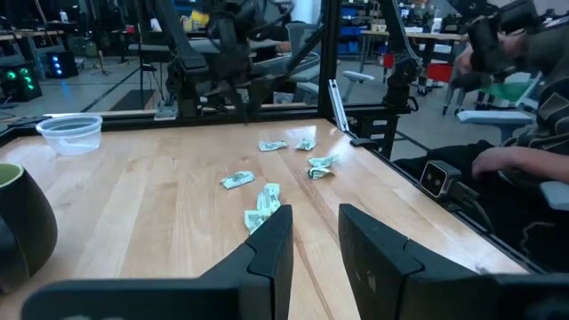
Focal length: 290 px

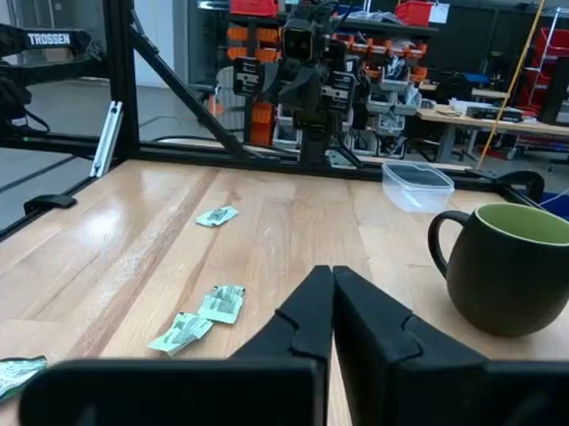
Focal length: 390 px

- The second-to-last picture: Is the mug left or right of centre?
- left
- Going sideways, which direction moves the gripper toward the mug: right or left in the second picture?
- right
